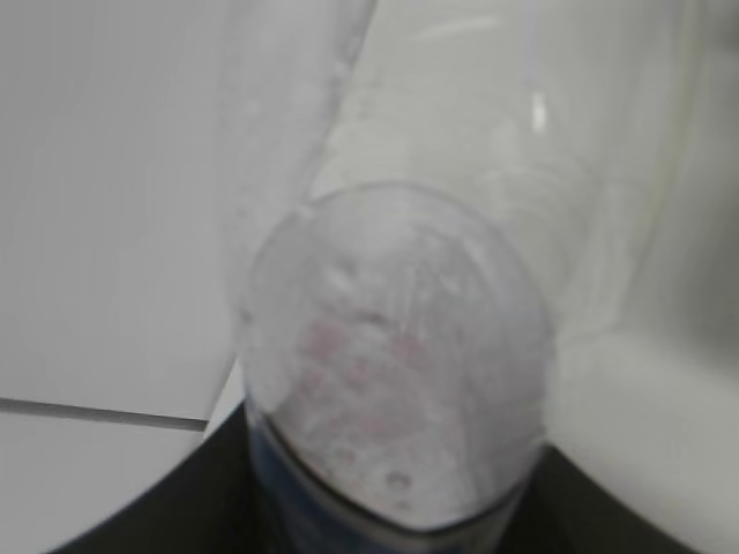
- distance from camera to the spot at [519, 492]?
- 8.4 cm
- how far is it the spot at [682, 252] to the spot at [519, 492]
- 20.3 cm
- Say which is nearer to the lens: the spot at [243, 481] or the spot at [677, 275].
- The spot at [243, 481]
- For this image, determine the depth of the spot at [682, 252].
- 24.8 cm
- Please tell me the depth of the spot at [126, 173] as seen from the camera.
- 30.9 cm
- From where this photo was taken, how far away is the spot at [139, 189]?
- 31.7 cm
